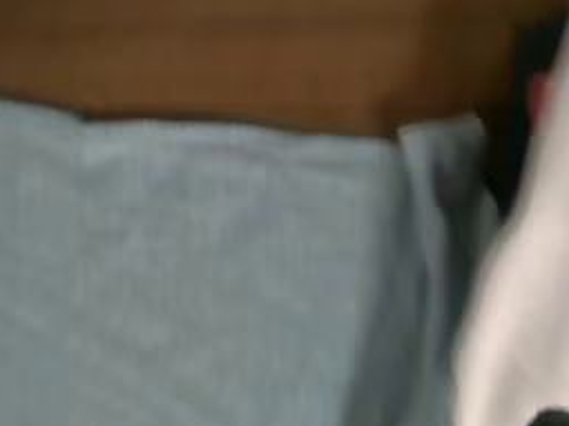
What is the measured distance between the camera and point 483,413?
25.1 cm

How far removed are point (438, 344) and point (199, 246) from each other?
0.362ft

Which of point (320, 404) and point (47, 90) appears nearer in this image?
point (320, 404)

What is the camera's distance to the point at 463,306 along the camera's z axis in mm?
315

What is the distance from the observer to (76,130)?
338 mm

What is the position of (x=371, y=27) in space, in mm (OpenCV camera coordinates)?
(39, -86, 337)

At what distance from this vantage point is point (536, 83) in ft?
0.90

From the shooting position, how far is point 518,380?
0.805 feet

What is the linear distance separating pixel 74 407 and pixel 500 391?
0.18 m

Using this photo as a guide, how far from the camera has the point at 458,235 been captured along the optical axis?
320mm

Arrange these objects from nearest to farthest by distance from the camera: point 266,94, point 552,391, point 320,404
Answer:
point 552,391, point 320,404, point 266,94

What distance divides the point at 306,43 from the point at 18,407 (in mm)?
212

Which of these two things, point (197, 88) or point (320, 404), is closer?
point (320, 404)

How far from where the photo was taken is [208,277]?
1.063 feet

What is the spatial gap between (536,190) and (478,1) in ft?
0.41

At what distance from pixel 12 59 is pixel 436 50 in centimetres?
20.4

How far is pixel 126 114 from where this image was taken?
1.109 feet

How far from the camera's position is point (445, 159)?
325 millimetres

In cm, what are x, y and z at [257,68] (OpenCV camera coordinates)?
(-1.3, -6.8, 33.7)

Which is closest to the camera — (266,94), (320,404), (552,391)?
(552,391)

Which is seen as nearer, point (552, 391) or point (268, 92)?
point (552, 391)

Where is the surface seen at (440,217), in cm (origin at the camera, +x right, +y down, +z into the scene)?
(6.6, 0.1, 32.1)

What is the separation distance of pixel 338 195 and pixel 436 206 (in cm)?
4.2
